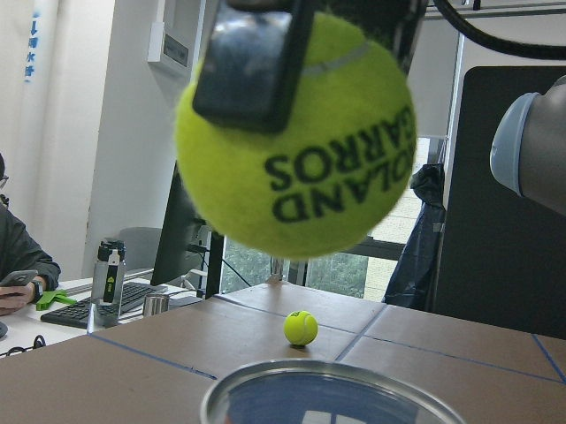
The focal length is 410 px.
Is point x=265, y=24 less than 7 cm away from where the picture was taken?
Nope
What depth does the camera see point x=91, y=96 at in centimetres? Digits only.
223
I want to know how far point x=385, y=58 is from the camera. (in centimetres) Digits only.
11
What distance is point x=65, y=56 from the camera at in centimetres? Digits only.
228
